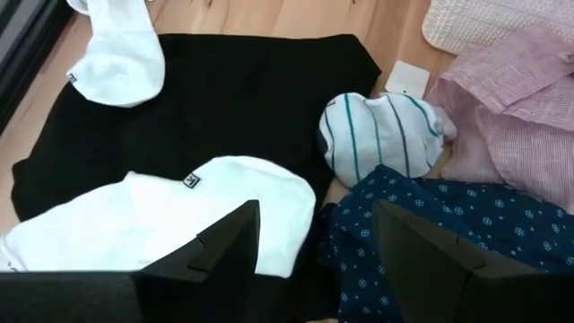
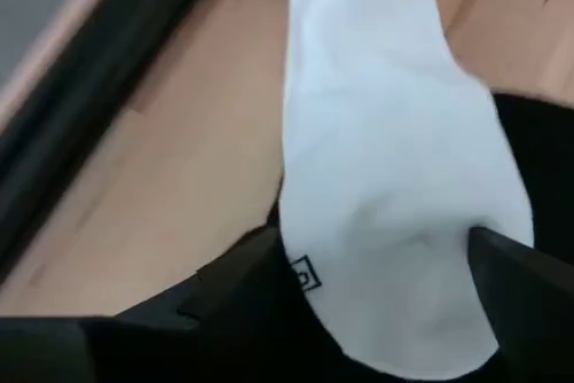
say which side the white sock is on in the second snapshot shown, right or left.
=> right
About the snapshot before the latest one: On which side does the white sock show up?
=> left
